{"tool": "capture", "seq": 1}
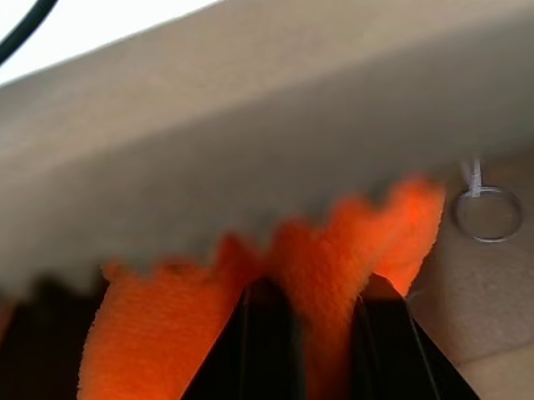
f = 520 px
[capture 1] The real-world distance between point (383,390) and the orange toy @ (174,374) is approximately 3.2 cm.
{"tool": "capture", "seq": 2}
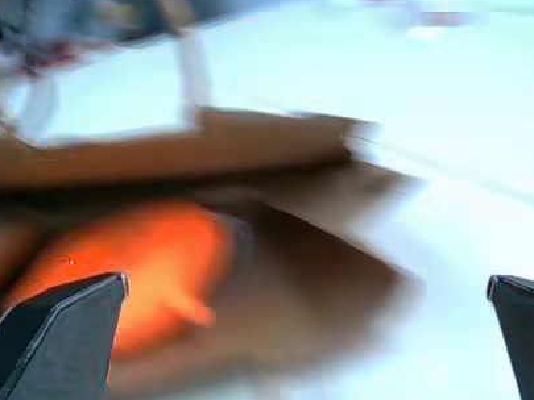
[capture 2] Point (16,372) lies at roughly 6.1 cm from the camera.
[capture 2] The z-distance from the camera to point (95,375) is 8.7 cm.
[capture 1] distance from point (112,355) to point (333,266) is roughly 3.8 cm
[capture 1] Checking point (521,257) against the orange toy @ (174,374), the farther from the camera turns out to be point (521,257).
